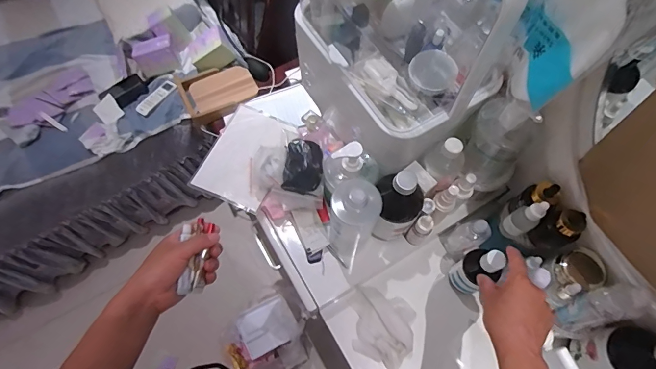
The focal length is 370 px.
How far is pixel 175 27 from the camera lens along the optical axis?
3.803 ft

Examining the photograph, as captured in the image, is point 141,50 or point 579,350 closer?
point 579,350

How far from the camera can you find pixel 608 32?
0.33 meters

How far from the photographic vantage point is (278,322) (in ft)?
4.15

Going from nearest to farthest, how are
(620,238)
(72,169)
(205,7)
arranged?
(620,238) < (72,169) < (205,7)

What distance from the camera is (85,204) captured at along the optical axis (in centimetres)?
112.3

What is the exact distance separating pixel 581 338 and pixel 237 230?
3.882ft

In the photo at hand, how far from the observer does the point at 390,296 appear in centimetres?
64.6

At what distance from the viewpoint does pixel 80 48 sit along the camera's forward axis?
47.69 inches

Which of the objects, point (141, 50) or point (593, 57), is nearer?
point (593, 57)

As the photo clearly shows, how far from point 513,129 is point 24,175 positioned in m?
1.20

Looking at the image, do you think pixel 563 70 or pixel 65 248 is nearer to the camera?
pixel 563 70

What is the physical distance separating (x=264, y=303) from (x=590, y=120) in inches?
44.32

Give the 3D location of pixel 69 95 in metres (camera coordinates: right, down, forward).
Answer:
(-0.781, -0.269, 1.112)

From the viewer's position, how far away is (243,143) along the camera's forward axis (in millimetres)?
674

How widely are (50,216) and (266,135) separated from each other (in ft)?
2.76

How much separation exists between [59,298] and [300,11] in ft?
4.76

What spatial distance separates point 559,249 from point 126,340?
584 mm

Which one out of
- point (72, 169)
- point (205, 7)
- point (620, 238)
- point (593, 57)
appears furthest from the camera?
point (205, 7)

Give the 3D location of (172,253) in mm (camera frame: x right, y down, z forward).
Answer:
(-183, 81, 434)

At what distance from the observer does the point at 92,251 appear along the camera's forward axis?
1331 mm

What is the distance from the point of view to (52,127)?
106.1cm

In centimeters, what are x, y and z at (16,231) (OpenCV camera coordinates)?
(-91.7, 13.8, 107.7)
